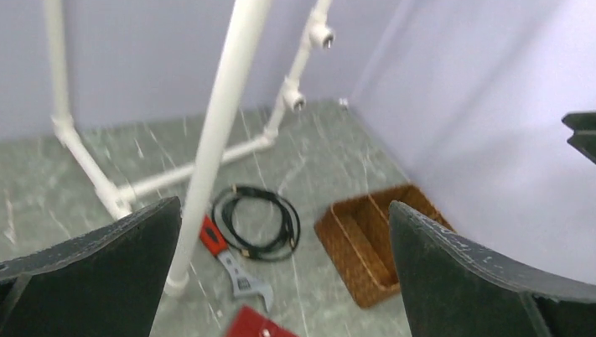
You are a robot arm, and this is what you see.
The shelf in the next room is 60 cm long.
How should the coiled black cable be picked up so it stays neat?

Grip all the loops together

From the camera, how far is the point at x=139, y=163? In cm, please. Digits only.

71.1

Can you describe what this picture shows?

Two dark gripper fingers are held above a grey surface with a wrench, a coiled black cable, a brown divided box, a red item and a frame of white pipes.

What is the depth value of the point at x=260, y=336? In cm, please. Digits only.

53.5

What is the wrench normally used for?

Turning nuts and bolts

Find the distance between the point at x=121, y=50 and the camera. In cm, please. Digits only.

64.7

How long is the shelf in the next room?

60 cm

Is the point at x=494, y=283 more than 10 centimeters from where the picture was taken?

No

